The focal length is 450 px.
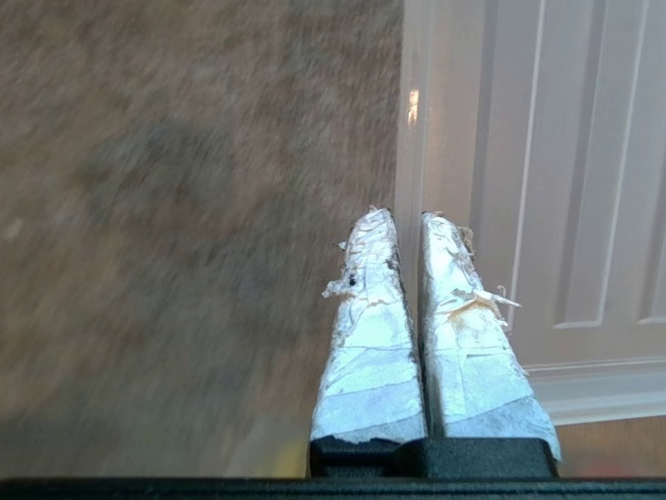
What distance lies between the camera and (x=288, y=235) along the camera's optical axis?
247mm

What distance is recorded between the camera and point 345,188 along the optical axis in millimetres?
241

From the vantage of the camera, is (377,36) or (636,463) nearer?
(377,36)

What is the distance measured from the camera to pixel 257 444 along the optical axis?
272 millimetres

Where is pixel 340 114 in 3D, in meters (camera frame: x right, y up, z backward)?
(0.005, 0.071, -0.234)

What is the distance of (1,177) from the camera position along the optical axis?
246 mm

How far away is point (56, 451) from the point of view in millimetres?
278

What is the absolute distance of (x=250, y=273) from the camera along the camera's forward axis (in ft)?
0.827

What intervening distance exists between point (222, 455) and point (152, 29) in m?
0.239

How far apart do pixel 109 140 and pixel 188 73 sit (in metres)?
0.054

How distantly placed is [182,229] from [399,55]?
14.6 cm

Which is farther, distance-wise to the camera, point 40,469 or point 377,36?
point 40,469

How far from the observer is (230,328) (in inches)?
10.19

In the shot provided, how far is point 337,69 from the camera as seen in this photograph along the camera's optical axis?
23.0cm

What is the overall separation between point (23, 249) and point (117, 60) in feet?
0.372

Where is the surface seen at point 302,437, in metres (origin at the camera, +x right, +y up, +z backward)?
(-0.018, -0.113, -0.271)
